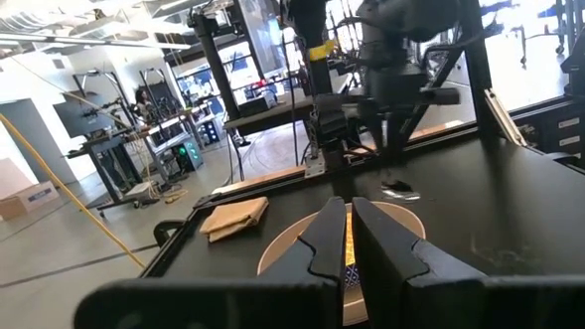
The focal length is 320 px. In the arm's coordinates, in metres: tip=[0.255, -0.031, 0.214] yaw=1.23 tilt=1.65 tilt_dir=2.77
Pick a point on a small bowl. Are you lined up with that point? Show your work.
Small bowl: pixel (354, 315)
Where the gripper would land, going straight down: below the image
Offset right in the image ≈ -0.034 m
Offset up in the image ≈ 0.181 m
Image right, in the arm's axes = (cos(yaw), sin(yaw)) = (cos(1.23), sin(1.23)) = (0.334, 0.942)
Image up, in the arm's axes = (-sin(yaw), cos(yaw)) = (-0.942, 0.334)
Move = offset right × image right + offset up × image up = -0.034 × (0.334, 0.942) + 0.181 × (-0.942, 0.334) = (-0.182, 0.028) m
New position = tip + move = (0.255, -0.031) + (-0.182, 0.028) = (0.073, -0.003) m
Length of the move = √((-0.182)² + 0.028²) = 0.184 m
Lined up (within 0.02 m)? 0.184 ≥ 0.02, so no
